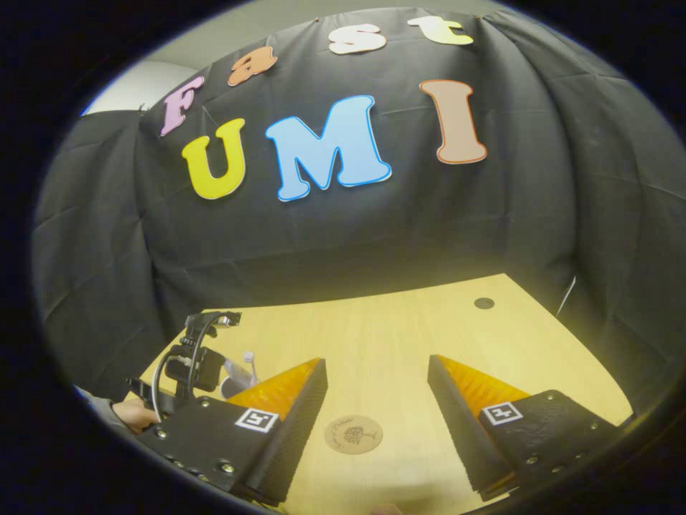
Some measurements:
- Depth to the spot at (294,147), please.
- I'd say 63.2 centimeters.
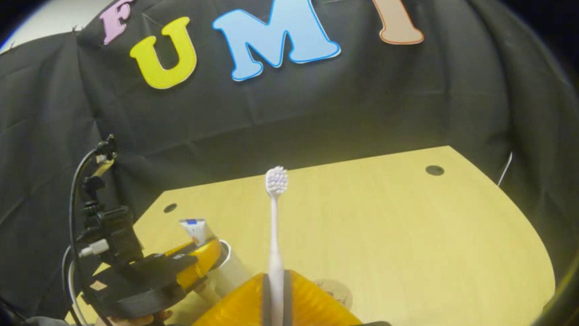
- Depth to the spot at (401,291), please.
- I'd say 22.5 centimeters.
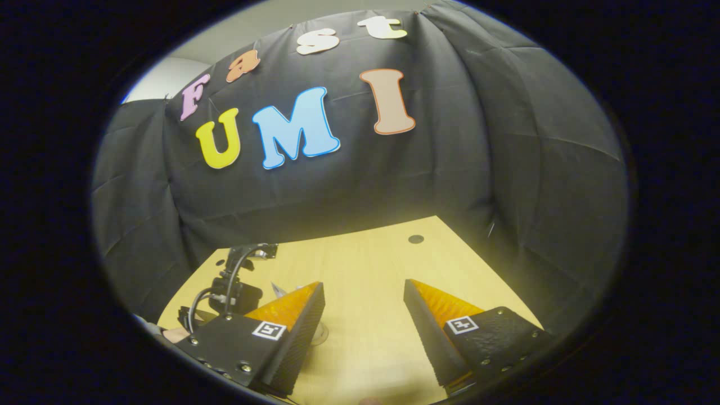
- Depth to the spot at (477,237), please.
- I'd say 62.9 centimeters.
